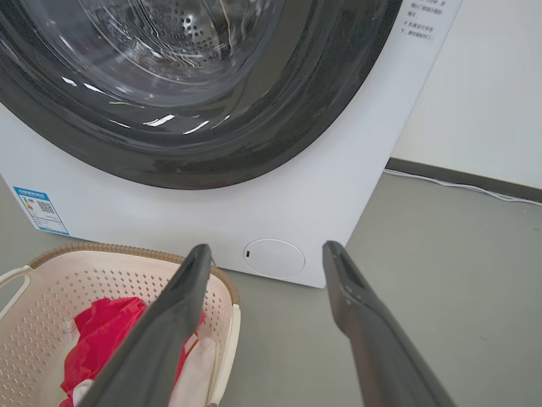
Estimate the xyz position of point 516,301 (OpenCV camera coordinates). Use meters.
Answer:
(0.513, 0.203, 0.576)

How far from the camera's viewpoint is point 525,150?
0.76m

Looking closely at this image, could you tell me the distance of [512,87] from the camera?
648mm

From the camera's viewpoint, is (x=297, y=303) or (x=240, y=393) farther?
(x=297, y=303)

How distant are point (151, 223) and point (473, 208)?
0.83 meters

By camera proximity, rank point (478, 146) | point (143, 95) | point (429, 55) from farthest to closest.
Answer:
point (478, 146) → point (143, 95) → point (429, 55)

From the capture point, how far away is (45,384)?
0.36 metres

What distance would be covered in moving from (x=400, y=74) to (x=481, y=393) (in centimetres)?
51.1

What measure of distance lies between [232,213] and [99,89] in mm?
237

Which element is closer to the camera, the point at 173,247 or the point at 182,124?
the point at 182,124

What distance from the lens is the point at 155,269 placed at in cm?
40.9

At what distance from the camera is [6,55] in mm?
288

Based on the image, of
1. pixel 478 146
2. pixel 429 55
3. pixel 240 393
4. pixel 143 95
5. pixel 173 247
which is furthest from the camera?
pixel 478 146

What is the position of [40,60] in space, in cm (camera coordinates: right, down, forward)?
(-26.3, -16.4, 29.8)

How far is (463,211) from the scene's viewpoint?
30.38 inches

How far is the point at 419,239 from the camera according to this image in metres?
0.68

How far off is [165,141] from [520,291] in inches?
29.96

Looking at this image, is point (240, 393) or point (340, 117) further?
point (240, 393)

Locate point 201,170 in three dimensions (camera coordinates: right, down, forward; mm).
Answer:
(-89, -41, 354)

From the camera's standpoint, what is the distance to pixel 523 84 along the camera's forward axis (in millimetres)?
640

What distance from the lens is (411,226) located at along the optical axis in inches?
27.74

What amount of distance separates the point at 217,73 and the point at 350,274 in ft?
0.96

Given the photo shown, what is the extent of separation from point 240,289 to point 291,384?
6.97 inches
